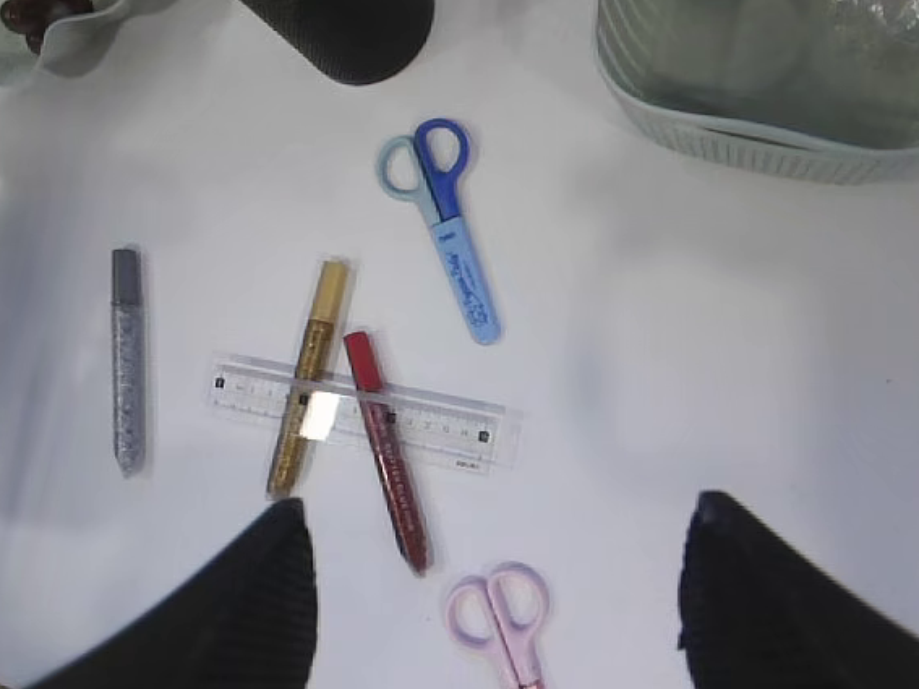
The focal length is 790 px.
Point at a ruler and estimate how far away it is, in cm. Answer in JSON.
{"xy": [360, 410], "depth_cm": 41.5}
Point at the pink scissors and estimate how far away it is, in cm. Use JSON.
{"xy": [514, 647], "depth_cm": 38.9}
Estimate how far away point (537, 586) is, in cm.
39.0
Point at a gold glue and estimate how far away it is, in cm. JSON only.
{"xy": [307, 373], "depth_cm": 42.3}
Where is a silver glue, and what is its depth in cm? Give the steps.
Position in the image: (123, 357)
Edges: (126, 248), (130, 474)
Size in the image = √((130 - 126)² + (474 - 248)²) = 226 px
Real size ≈ 12.9 cm
Depth = focal length · real size / size in the image = 790 · 12.9 / 226 = 45.1 cm
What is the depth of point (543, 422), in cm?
39.9
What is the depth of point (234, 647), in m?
0.086
